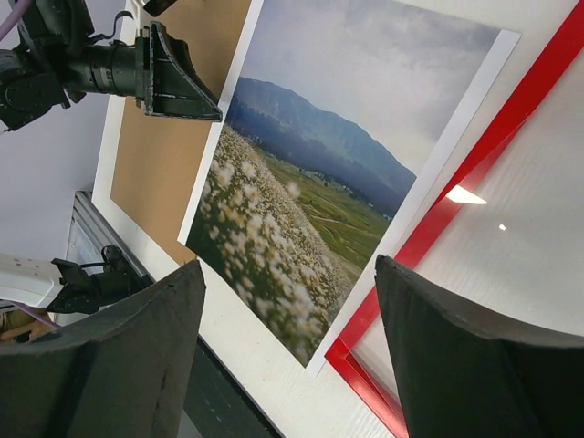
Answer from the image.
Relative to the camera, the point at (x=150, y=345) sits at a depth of 3.7 in.
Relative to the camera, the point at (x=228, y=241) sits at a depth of 19.6 in.
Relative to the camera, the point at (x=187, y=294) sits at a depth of 5.0 in.
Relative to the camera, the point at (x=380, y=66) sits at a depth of 13.4 in.
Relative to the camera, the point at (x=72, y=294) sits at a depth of 23.0 in.
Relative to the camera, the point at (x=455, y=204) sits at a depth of 12.0 in.
